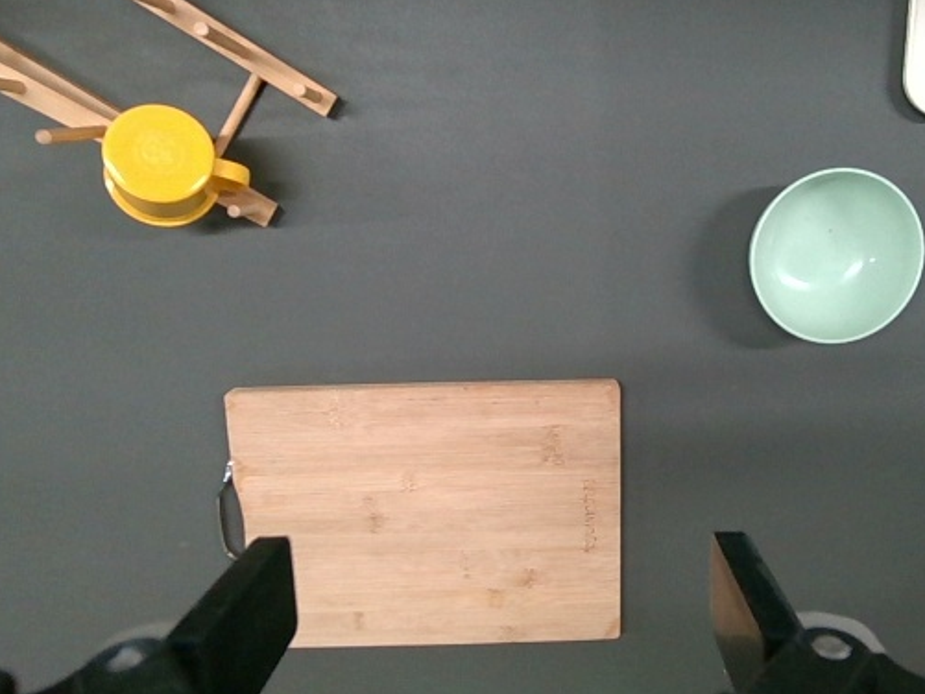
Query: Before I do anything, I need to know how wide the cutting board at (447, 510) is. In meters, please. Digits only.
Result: 0.323
